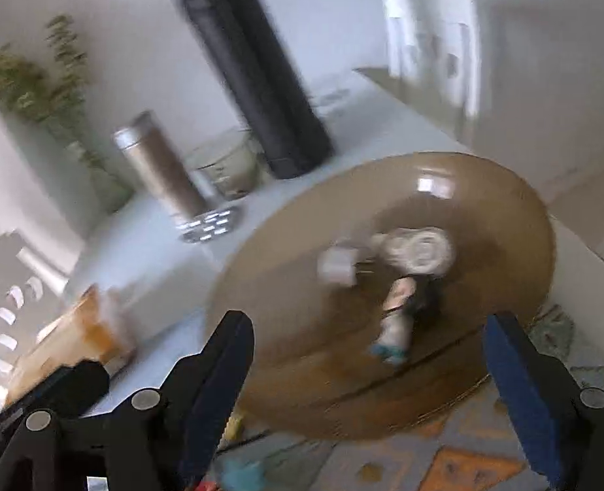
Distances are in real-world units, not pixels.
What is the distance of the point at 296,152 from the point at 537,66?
0.931 m

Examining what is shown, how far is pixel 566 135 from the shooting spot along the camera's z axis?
1.144 m

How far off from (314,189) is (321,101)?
1.726 feet

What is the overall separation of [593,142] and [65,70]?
1.724 meters

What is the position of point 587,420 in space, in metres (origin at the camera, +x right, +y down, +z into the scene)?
(0.057, 0.038, 0.062)

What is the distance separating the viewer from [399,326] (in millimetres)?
287

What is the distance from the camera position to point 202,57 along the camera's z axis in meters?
0.880

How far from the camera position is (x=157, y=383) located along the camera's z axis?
405 millimetres

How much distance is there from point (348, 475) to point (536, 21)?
124.7 cm

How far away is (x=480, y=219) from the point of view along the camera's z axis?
0.300 m

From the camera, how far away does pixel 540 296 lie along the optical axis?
0.628 feet

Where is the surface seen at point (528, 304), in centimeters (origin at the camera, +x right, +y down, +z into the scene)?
(13.3, 3.8, 21.1)

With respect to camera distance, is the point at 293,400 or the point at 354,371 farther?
the point at 354,371

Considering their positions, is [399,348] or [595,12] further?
[595,12]

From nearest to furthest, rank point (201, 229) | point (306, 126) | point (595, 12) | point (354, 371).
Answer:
point (354, 371)
point (306, 126)
point (201, 229)
point (595, 12)

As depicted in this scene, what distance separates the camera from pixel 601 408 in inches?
2.52

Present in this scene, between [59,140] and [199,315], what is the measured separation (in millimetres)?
733

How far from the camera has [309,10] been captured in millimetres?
870

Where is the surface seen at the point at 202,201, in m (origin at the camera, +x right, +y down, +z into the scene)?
(-0.169, -0.071, 0.665)

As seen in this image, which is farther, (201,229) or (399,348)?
(201,229)

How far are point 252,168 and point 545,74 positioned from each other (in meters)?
1.005

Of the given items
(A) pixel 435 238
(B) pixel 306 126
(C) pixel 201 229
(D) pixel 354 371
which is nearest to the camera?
(D) pixel 354 371

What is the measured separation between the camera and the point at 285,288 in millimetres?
372
